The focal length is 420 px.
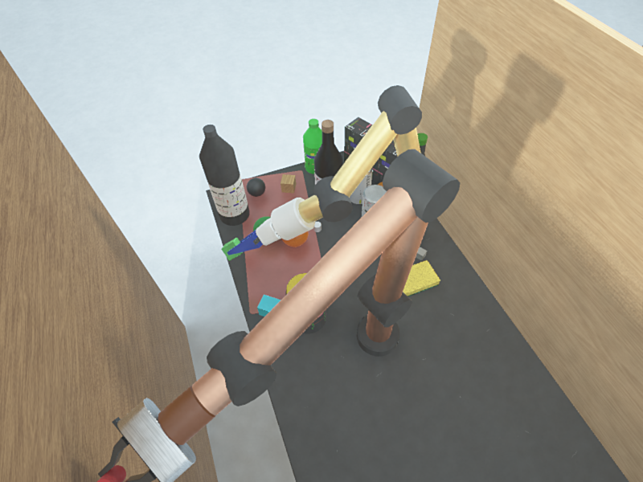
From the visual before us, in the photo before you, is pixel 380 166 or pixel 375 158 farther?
pixel 380 166

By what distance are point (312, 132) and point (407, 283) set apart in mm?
515

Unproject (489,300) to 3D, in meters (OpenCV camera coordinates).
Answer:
(0.416, 0.149, 1.045)

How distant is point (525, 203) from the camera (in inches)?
41.20

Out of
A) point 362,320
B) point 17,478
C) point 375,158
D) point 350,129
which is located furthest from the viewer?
point 350,129

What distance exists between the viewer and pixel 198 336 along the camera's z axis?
6.023ft

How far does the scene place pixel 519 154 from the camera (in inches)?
39.81

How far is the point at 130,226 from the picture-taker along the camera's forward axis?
2221 millimetres

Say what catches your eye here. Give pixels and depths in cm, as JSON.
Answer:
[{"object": "ball", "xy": [255, 186], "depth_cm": 123.2}, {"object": "bottle", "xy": [312, 144], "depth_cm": 123.0}, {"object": "cube", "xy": [288, 183], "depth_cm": 125.1}, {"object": "sponge", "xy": [420, 279], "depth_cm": 105.9}]

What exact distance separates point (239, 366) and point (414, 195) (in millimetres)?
348

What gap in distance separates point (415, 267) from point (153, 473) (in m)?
0.73

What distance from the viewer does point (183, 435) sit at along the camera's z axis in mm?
598

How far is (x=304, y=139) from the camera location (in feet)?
4.07

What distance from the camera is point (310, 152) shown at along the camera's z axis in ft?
4.12

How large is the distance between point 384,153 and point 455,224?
0.39m

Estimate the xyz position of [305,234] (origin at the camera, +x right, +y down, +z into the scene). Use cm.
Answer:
(-4.2, -1.8, 112.3)

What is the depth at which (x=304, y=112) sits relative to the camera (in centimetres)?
275.8

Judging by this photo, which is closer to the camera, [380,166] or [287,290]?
[287,290]
